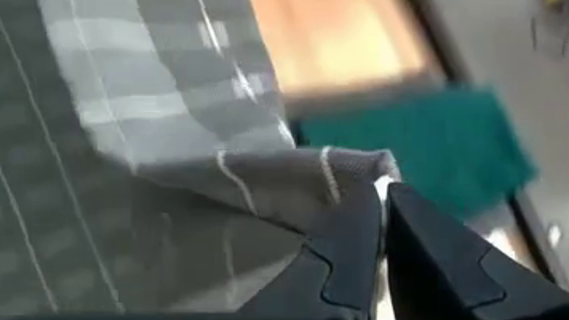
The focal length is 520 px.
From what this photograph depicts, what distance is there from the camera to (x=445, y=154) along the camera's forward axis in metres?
0.475

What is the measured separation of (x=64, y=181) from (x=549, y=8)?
2.362 meters

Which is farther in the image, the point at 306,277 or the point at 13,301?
the point at 13,301

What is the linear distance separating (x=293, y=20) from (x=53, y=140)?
0.244 m

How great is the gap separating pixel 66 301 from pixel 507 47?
78.31 inches

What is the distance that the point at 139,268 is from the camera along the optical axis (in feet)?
1.252

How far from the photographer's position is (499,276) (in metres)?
0.064

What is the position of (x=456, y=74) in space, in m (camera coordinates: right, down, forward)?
(0.194, -0.096, 0.562)

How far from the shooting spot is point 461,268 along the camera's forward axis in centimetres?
6.7

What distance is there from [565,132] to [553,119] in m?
0.069

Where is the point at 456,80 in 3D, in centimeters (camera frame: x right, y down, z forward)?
(19.3, -8.9, 56.0)

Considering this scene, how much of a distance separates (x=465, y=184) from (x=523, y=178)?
6.8cm

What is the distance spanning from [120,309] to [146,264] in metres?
0.033

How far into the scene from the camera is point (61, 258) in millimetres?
364

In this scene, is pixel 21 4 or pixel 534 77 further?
pixel 534 77

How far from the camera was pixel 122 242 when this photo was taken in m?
0.381

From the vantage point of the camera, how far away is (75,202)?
1.238 ft

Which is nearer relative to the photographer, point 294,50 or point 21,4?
point 21,4

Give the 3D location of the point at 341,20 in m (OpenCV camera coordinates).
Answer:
(0.060, -0.147, 0.530)

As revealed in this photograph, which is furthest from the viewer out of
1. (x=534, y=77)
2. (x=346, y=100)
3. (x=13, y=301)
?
(x=534, y=77)

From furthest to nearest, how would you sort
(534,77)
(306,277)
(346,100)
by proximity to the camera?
1. (534,77)
2. (346,100)
3. (306,277)

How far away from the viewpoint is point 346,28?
528 millimetres

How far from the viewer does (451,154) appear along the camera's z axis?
0.478 meters
